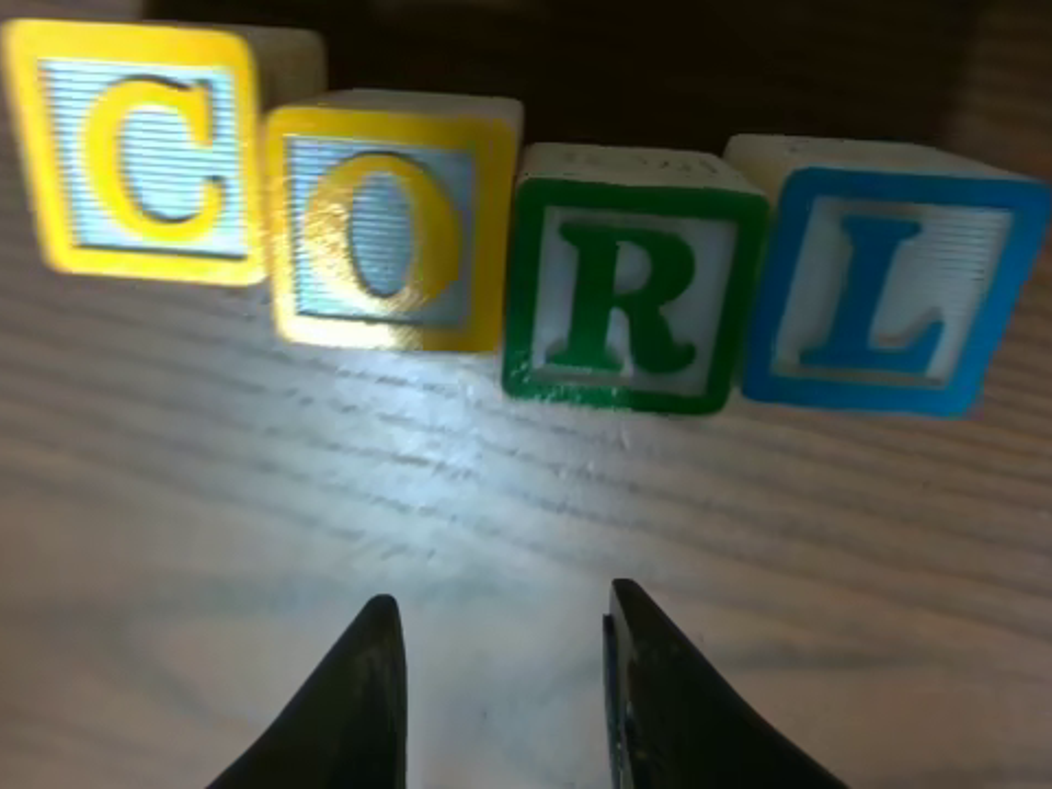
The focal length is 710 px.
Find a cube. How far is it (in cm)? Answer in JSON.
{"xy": [636, 218], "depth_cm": 8.3}
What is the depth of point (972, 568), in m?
0.138
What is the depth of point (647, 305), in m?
0.088
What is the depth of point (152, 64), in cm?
8.1
